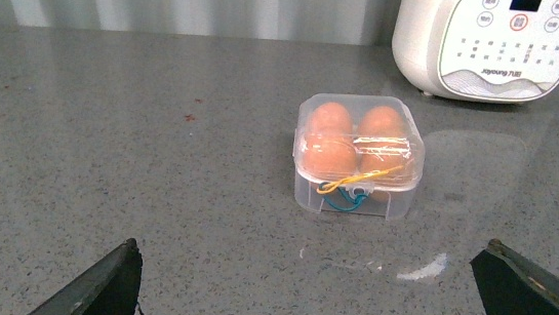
**Question:** Which side of the fingers is the egg near x=331, y=118 on, and how far over?
**Answer:** Right by 4.3 centimetres

**Question:** how much further forward from the jaw tips to the egg near x=331, y=118
**Answer:** About 24.4 centimetres

**Question:** How far am I from the box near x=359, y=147, measured at the fingertips?
**Answer:** About 22.6 centimetres

